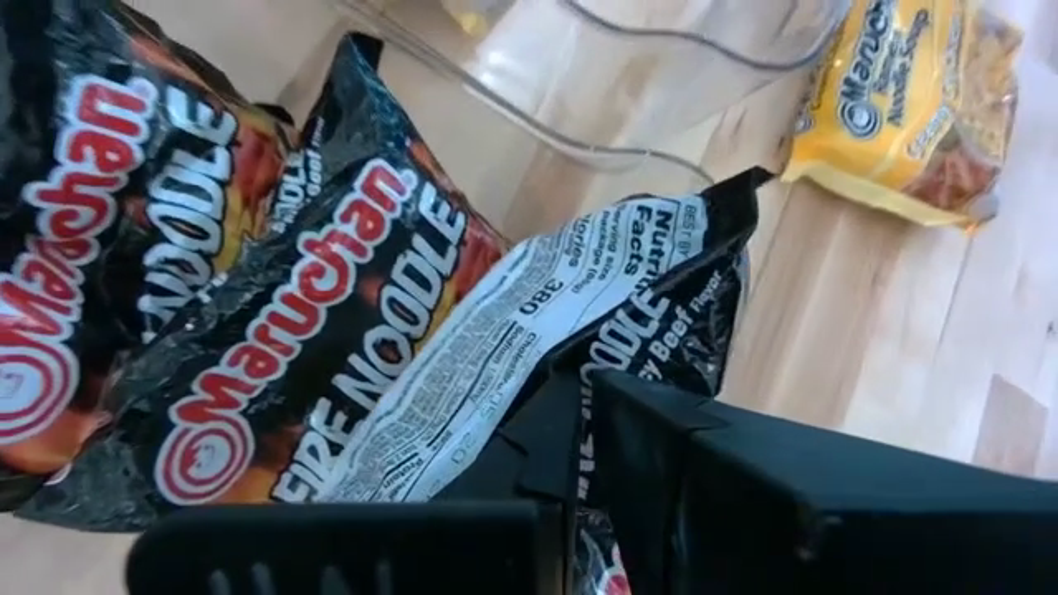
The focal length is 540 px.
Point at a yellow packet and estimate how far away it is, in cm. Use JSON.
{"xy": [905, 121], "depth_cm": 27.4}
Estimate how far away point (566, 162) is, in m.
0.252
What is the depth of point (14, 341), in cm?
11.1
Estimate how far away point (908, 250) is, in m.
0.305
